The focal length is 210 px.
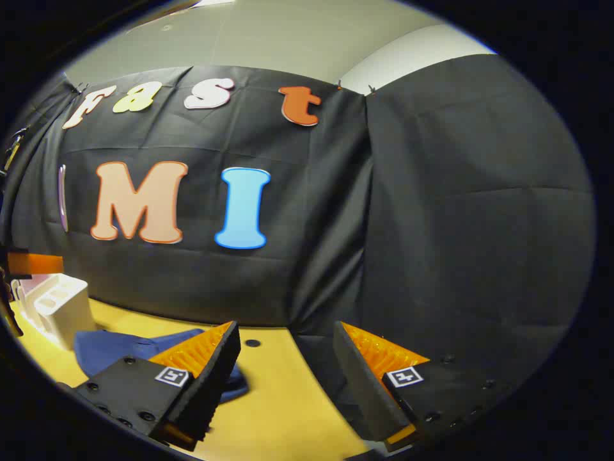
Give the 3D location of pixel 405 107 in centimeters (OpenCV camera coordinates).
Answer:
(42.4, -58.1, 63.8)

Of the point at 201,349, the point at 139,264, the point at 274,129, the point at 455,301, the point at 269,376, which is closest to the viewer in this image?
the point at 201,349

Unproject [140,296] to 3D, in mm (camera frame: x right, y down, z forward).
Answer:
(-605, 272, 527)

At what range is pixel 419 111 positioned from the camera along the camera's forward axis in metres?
0.58

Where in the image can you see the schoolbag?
[132,349]

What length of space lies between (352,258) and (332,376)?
53.3 cm

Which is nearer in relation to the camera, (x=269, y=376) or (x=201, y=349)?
(x=201, y=349)

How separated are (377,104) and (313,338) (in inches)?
48.10

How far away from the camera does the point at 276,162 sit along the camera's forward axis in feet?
2.37

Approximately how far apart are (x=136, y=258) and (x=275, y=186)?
1.941 feet

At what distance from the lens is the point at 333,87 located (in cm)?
82.6

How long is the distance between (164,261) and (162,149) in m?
0.46

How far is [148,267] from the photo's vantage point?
54.3cm

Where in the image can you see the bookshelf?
(64, 307)

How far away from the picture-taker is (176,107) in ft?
1.82

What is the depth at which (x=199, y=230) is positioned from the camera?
24.35 inches

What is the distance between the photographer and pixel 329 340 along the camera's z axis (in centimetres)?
71.5

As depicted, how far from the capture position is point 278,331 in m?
0.65

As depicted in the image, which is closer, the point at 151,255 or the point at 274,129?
the point at 151,255
